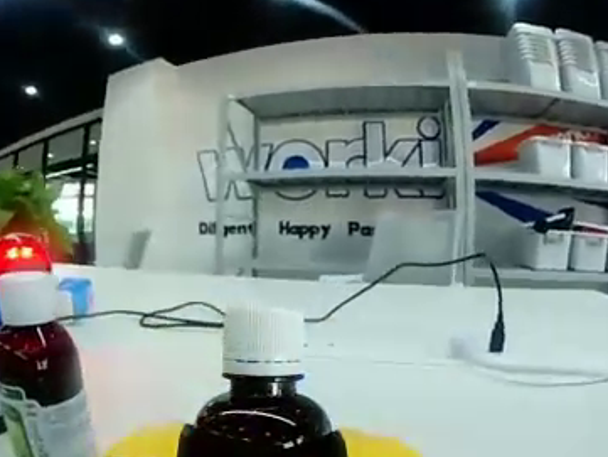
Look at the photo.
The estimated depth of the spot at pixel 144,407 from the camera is 0.23m.
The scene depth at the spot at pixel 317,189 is 2.68m.
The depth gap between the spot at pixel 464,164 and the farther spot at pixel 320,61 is 0.87m.
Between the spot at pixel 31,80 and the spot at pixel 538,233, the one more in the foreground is the spot at pixel 538,233.
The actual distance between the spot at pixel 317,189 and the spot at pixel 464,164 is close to 1.16m.
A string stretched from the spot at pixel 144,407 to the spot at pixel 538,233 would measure 2.12m.
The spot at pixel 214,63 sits 2.97m from the camera.
